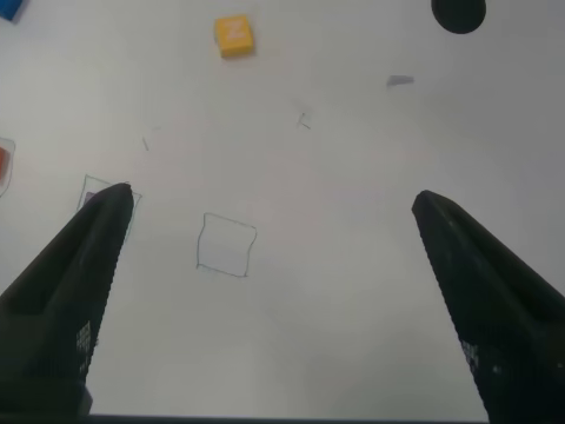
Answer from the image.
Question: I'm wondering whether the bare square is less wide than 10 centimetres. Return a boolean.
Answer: True

